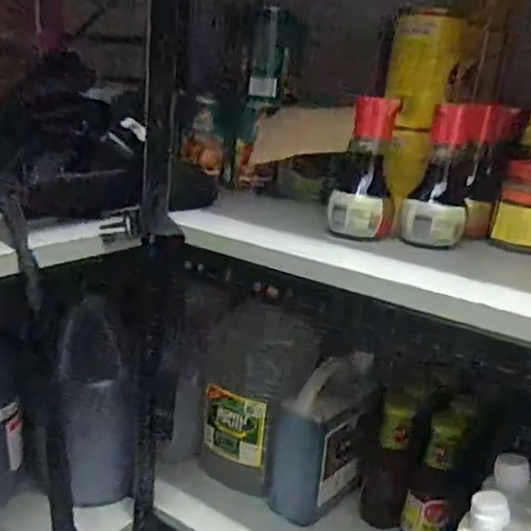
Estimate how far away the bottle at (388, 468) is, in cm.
80.8
